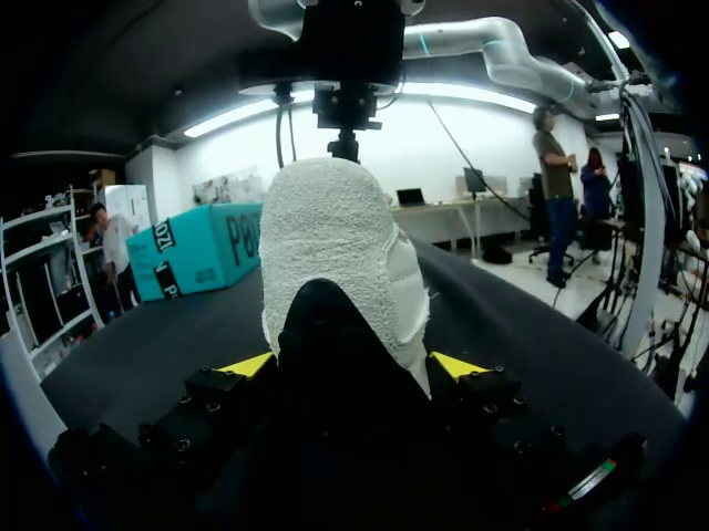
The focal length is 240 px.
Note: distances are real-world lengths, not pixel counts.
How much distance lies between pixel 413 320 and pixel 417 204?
2907 millimetres

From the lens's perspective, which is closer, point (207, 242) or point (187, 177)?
point (207, 242)

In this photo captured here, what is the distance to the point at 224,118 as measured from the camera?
2321mm

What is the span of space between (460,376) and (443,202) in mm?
2936

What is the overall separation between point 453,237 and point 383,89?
3559mm

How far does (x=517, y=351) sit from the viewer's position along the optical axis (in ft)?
0.402

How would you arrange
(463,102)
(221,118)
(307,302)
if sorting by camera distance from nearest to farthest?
(307,302)
(221,118)
(463,102)

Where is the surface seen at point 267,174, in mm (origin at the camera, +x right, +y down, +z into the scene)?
(-1202, -1361, 2918)

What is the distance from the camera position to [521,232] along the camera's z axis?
329.0 cm

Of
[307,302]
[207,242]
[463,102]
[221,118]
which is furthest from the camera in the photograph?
[463,102]

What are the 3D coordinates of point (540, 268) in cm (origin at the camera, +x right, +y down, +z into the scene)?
(214.4, -3.7, 206.6)

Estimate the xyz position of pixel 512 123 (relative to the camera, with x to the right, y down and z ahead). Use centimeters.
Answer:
(281.9, -263.5, 280.4)

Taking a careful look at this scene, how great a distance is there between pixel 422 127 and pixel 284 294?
3.636 m

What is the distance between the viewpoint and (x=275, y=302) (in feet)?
0.315

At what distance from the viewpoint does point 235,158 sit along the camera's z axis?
2.826 meters

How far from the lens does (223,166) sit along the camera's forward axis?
283.6cm

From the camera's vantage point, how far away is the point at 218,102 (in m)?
2.135

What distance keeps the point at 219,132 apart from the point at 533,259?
4.763 m

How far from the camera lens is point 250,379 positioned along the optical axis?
7.6cm

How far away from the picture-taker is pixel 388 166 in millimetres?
2987

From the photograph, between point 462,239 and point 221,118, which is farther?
point 462,239

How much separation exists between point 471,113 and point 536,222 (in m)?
2.028
